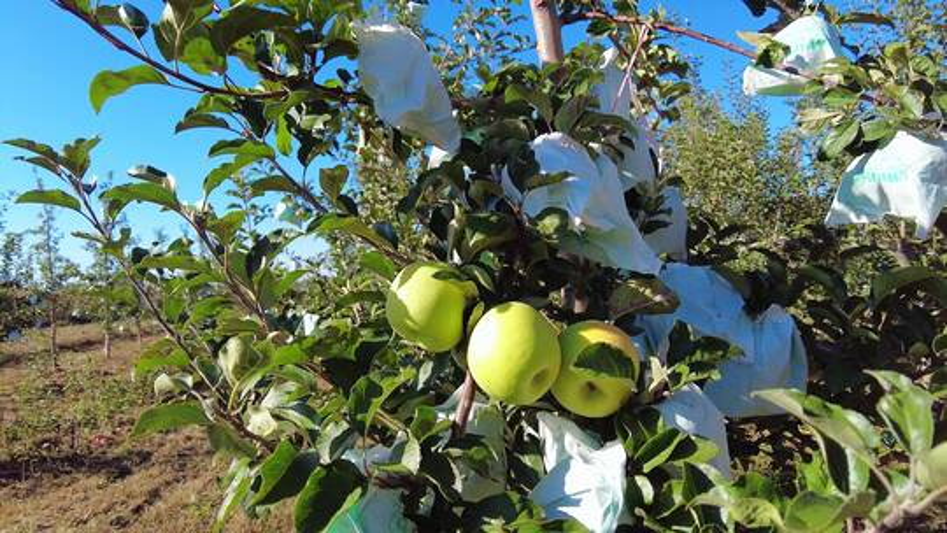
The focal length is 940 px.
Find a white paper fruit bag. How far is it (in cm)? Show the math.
Location: (588, 206)
Endpoints: (535, 139), (644, 272)
Size in the image = sqrt((644 - 535)^2 + (272 - 139)^2) = 172 px
Real size ≈ 14.3 cm
Distance from the camera = focal length * real size / size in the image = 940 * 14.3 / 172 = 78.2 cm
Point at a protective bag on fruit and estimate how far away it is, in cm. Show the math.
Location: (740, 332)
Endpoints: (660, 274), (804, 388)
Size in the image = sqrt((804 - 660)^2 + (388 - 274)^2) = 184 px
Real size ≈ 17.3 cm
Distance from the camera = focal length * real size / size in the image = 940 * 17.3 / 184 = 88.4 cm
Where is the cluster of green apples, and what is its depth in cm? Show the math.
Location: (507, 342)
Endpoints: (388, 291), (630, 395)
Size in the image = sqrt((630 - 388)^2 + (395 - 291)^2) = 263 px
Real size ≈ 20.4 cm
Distance from the camera = focal length * real size / size in the image = 940 * 20.4 / 263 = 72.9 cm
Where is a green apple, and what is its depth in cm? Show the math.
Location: (514, 353)
Endpoints: (505, 304), (521, 404)
Size in the image = sqrt((521 - 505)^2 + (404 - 304)^2) = 101 px
Real size ≈ 7.6 cm
Distance from the camera = focal length * real size / size in the image = 940 * 7.6 / 101 = 70.7 cm
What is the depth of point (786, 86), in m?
0.971
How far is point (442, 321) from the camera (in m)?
0.733
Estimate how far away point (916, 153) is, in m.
0.860
